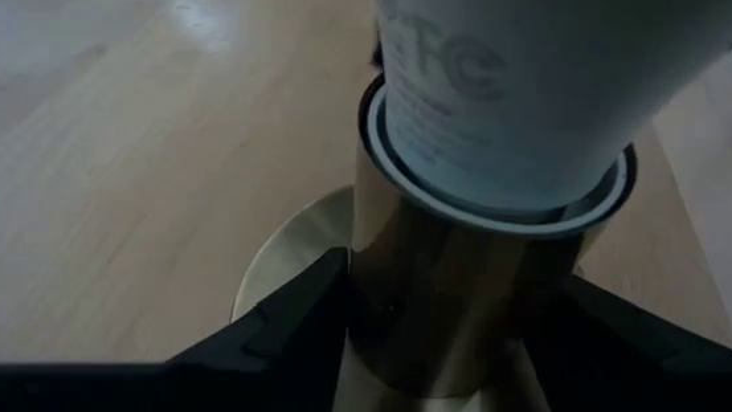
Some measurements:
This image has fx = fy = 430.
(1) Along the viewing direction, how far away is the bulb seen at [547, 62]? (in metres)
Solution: 0.044m
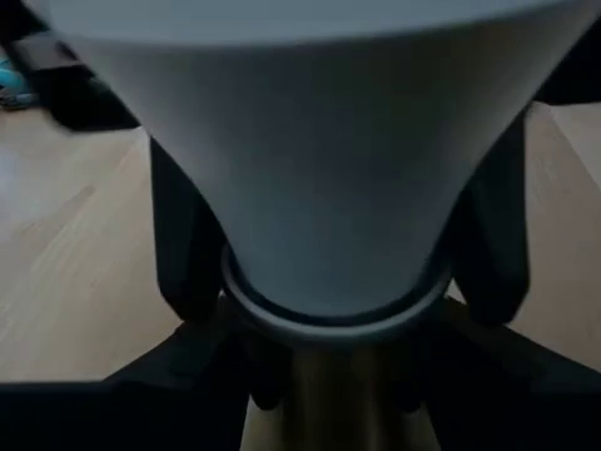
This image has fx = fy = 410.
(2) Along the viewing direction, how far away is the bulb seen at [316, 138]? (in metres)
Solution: 0.044m
